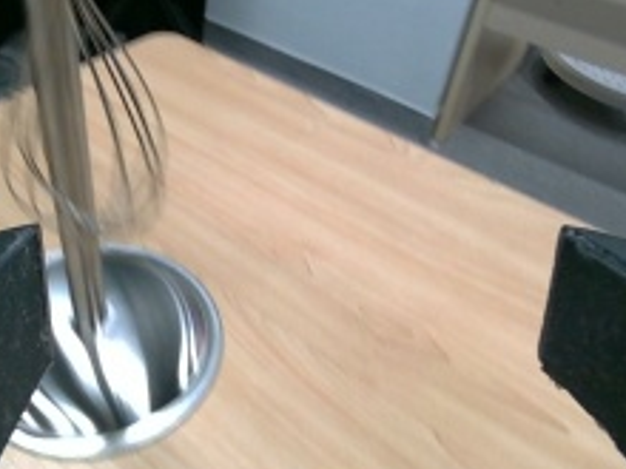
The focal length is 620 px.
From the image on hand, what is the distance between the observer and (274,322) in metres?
0.378

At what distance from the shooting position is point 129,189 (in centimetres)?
44.3

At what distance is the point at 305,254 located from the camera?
0.425 metres

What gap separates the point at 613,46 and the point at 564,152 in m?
0.403

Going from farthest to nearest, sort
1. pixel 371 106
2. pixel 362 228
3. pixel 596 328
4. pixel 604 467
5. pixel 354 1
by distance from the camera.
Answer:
pixel 371 106
pixel 354 1
pixel 362 228
pixel 604 467
pixel 596 328

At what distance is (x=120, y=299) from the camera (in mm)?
363

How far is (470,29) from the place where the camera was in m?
1.419

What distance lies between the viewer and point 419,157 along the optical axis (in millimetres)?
527

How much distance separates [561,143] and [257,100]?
1.349 metres

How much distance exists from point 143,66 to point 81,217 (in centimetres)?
34.0

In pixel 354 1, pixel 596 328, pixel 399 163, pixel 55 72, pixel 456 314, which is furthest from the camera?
pixel 354 1

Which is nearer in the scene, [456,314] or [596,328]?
[596,328]

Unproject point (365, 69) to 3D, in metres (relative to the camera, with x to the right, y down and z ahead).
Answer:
(0.133, -0.431, 1.626)

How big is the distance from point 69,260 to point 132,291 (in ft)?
0.255

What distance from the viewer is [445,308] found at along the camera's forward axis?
0.407 metres

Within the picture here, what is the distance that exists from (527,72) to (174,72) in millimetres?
1645

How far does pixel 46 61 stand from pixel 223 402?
19.9 centimetres

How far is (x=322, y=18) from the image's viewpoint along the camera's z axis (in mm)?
1611

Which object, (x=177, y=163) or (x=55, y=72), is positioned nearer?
(x=55, y=72)

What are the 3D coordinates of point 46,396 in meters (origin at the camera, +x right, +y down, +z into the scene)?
(-0.139, 0.085, 0.312)

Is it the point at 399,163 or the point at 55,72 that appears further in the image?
the point at 399,163

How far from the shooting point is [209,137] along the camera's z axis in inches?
19.89

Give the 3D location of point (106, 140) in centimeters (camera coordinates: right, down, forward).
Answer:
(-16.7, -7.6, 48.4)
